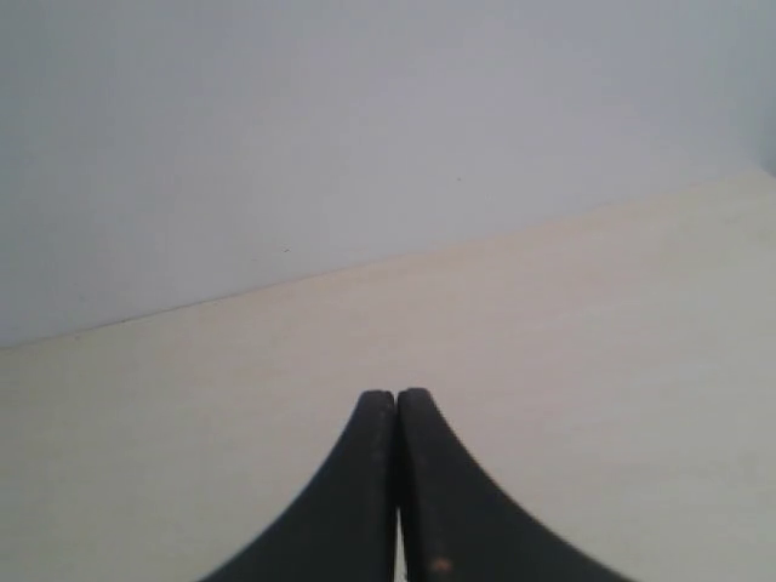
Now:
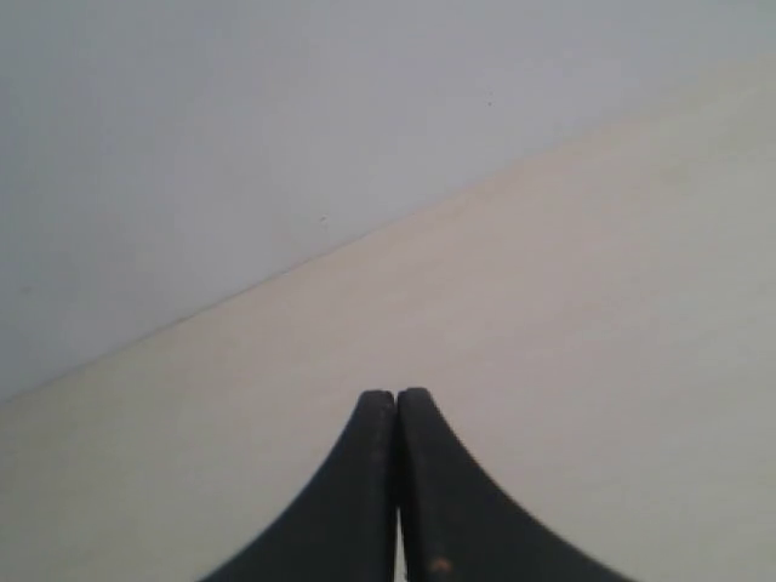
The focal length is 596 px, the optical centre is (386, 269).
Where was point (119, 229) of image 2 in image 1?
[79, 217]
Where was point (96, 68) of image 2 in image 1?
[99, 64]
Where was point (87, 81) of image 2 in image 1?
[87, 74]
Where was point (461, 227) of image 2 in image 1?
[407, 281]
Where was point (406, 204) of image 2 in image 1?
[361, 250]
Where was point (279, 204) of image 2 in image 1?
[242, 225]
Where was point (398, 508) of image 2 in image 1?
on the gripper
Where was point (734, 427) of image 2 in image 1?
[610, 500]
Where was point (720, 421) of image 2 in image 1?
[600, 493]
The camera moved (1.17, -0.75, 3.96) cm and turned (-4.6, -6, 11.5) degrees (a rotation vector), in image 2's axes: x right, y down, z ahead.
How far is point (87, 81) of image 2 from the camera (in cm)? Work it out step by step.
Match in image 1: (87, 74)
Lens distortion: small
With the camera's turn undone = (87, 74) rotated by (4.6, 6, -11.5) degrees = (119, 88)
Disparity in x = 119 - 87 = 32 px
Pixels from centre = 119 - 386 = -267 px
Depth = (focal length * move right - pixels from centre * move ahead) / disparity = (596 * 1.17 - (-267) * 3.96) / 32 = (697.32 - (-1057.32)) / 32 = 1754.64 / 32 = 54.8 cm
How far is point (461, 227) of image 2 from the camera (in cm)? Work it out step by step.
Match in image 1: (407, 281)
Lens distortion: small
With the camera's turn undone = (407, 281) rotated by (4.6, 6, -11.5) degrees = (467, 222)
Disparity in x = 467 - 461 = 6 px, too small to triangulate
Depth ~ 62.5 cm
